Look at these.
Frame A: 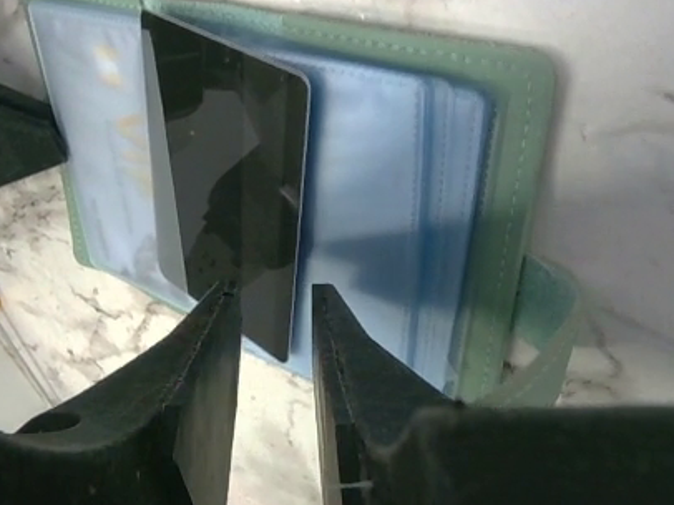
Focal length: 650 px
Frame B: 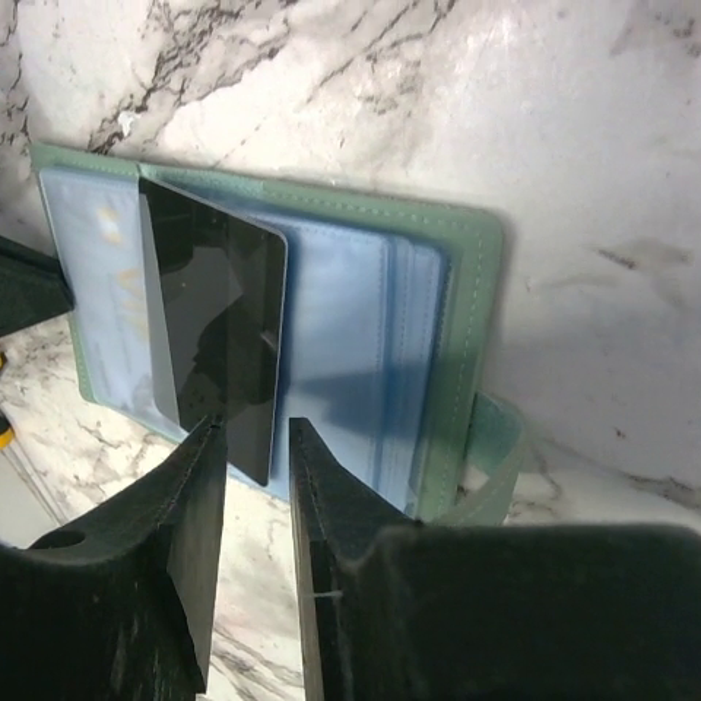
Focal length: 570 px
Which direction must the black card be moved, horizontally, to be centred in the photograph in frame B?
right
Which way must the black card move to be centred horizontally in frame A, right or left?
right
